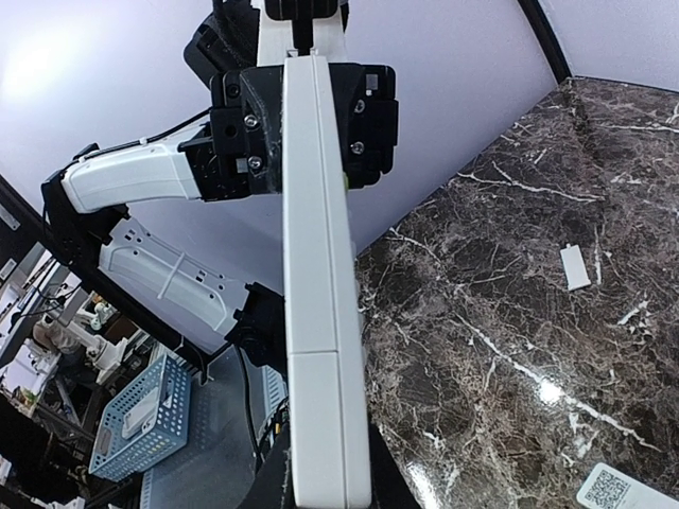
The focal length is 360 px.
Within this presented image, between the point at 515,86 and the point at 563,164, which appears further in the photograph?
the point at 515,86

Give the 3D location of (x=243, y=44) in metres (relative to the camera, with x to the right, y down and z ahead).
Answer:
(-0.059, -0.145, 0.217)

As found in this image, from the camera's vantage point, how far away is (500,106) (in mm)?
619

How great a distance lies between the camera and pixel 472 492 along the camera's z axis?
26.2 cm

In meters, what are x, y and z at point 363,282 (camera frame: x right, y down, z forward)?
(0.055, 0.044, 0.589)

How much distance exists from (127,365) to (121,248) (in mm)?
893

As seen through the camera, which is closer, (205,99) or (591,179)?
(591,179)

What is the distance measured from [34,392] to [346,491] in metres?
3.686

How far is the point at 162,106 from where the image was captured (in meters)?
0.513

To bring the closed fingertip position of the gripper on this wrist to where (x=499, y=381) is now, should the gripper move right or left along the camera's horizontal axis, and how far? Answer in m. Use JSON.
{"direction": "right", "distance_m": 0.171}

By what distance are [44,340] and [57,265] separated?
2667 millimetres

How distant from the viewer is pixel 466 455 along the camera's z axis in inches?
11.51

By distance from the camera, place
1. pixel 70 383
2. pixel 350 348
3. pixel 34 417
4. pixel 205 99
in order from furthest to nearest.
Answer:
1. pixel 70 383
2. pixel 34 417
3. pixel 205 99
4. pixel 350 348

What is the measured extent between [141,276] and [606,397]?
512mm

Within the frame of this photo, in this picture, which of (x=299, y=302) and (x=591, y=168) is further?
(x=591, y=168)

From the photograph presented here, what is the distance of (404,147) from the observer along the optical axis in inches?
24.45

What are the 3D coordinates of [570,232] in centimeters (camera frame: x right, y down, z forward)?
(29.4, -2.7, 37.6)

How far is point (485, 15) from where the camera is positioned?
0.546 m

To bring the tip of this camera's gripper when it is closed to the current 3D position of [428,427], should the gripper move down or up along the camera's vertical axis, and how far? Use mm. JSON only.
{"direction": "down", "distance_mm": 128}

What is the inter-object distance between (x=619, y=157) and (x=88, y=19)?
32.81 inches

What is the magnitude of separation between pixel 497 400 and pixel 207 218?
53.3cm

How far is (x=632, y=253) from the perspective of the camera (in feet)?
0.975

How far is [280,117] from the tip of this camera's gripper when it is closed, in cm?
11.4

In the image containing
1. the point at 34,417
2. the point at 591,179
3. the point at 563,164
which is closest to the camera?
the point at 591,179

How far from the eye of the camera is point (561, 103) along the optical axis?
54.3 cm

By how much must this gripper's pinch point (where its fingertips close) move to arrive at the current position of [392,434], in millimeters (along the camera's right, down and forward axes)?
(68, 144, 269)

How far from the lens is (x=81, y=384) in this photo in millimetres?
2729
